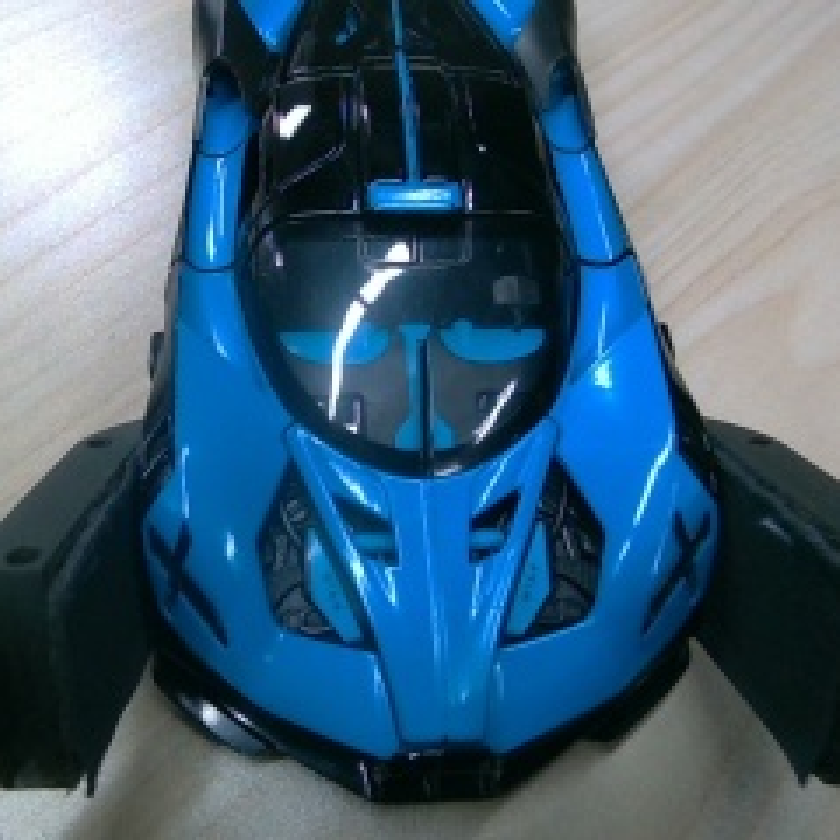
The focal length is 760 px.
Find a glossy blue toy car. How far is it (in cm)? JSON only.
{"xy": [432, 484], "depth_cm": 7.8}
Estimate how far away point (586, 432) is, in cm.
8.1
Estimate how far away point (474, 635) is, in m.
0.07
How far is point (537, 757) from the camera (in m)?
0.07
